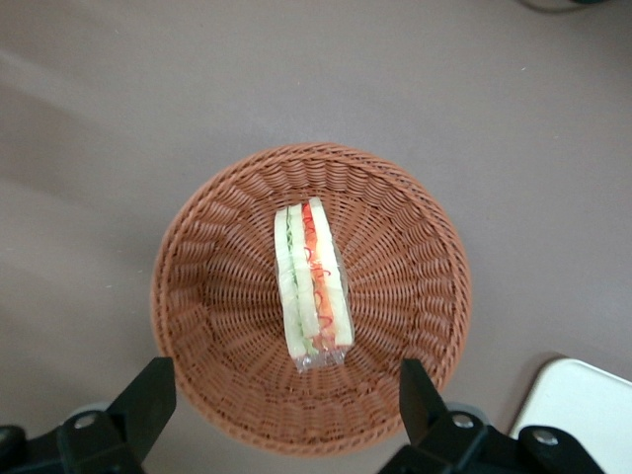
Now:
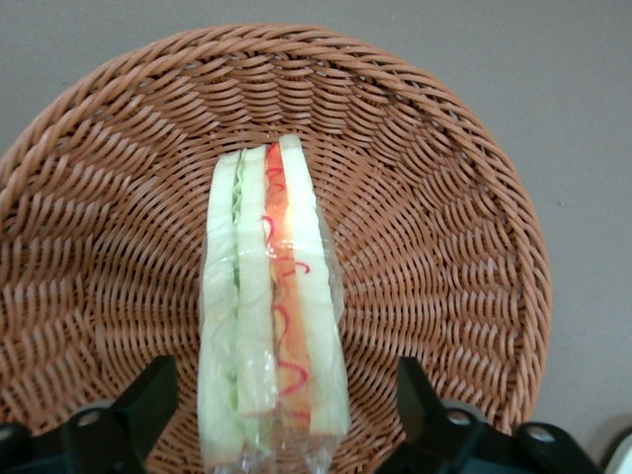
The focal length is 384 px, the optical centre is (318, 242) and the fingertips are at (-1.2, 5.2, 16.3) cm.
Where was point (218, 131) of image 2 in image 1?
[273, 195]
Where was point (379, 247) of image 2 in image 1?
[371, 256]
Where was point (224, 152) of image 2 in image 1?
[277, 207]
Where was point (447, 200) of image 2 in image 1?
[409, 226]
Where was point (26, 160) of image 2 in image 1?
[182, 226]
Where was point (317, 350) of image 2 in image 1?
[336, 309]
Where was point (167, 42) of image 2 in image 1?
[248, 159]
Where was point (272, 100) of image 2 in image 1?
[303, 177]
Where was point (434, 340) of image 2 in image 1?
[410, 309]
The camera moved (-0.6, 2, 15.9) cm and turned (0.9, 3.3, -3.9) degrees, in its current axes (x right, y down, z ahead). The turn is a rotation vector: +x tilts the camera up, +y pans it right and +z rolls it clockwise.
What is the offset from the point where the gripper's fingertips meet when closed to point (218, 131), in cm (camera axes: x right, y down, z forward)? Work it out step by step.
Match in image 1: (273, 195)
Lens distortion: small
Corrected for the turn = (273, 195) rotated by (-0.9, -3.3, 3.9) degrees = (254, 197)
Parallax in y = 197 - 131 = 66 px
Pixels from centre = 197 - 242 = -45 px
Depth = (focal length × move down - pixels from centre × move ahead) / parallax = (384 × 2 - (-45) × 15.9) / 66 = (768 - (-715.5)) / 66 = 1483.5 / 66 = 22.5 cm
Right of the camera = (x - centre x) × depth / focal length = (218 - 318) × 22.5 / 384 = -5.9 cm
Down from the camera = (y - centre y) × depth / focal length = (131 - 242) × 22.5 / 384 = -6.5 cm
From the fingertips = (right, down, depth) - fingertips = (-5.9, -6.5, 22.5) - (-1.2, 5.2, 16.3) = (-4.7, -11.7, 6.2) cm
Is that point where the fingertips would close? no
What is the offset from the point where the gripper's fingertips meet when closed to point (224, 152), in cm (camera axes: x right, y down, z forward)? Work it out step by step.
Match in image 1: (277, 207)
Lens distortion: small
Corrected for the turn = (277, 207) rotated by (-0.9, -3.3, 3.9) degrees = (257, 209)
Parallax in y = 209 - 152 = 57 px
Pixels from centre = 209 - 242 = -33 px
Depth = (focal length × move down - pixels from centre × move ahead) / parallax = (384 × 2 - (-33) × 15.9) / 57 = (768 - (-524.7)) / 57 = 1292.7 / 57 = 22.7 cm
Right of the camera = (x - centre x) × depth / focal length = (224 - 318) × 22.7 / 384 = -5.6 cm
Down from the camera = (y - centre y) × depth / focal length = (152 - 242) × 22.7 / 384 = -5.3 cm
From the fingertips = (right, down, depth) - fingertips = (-5.6, -5.3, 22.7) - (-1.2, 5.2, 16.3) = (-4.4, -10.5, 6.4) cm
Is that point where the fingertips would close? no
